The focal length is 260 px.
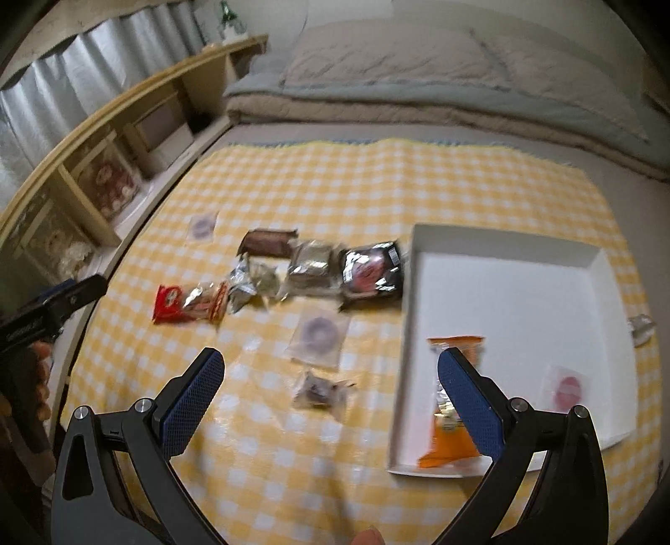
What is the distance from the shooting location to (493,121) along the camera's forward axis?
499 millimetres

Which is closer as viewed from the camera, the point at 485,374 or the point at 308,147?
the point at 485,374

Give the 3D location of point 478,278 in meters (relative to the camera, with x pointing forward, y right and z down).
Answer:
(0.279, 0.182, 0.005)

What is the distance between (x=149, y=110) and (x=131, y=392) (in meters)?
0.793

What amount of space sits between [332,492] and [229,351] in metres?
0.197

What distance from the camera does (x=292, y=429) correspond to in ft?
0.735

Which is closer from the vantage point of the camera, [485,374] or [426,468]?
[426,468]

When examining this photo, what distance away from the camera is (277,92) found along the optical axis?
0.611 meters

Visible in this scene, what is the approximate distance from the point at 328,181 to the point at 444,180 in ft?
0.676

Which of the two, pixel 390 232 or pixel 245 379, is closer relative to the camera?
pixel 245 379

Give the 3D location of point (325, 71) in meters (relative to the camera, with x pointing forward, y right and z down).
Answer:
(0.587, -0.011, -0.594)

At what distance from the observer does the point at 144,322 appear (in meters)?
0.323

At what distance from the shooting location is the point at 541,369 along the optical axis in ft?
0.645

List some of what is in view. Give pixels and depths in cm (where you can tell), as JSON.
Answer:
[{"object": "small silver wrapper", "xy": [641, 326]}, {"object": "red packet", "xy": [180, 304], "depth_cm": 31.1}, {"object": "brown bar", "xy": [267, 240], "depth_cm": 37.1}, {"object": "black packet", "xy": [370, 270], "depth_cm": 28.5}, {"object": "red disc", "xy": [567, 385]}, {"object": "yellow checked cloth", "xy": [335, 184], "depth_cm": 44.1}]

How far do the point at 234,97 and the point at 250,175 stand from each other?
417mm

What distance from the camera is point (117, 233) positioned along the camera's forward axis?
1.546 feet

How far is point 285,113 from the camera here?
0.649 meters

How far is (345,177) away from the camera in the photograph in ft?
1.473
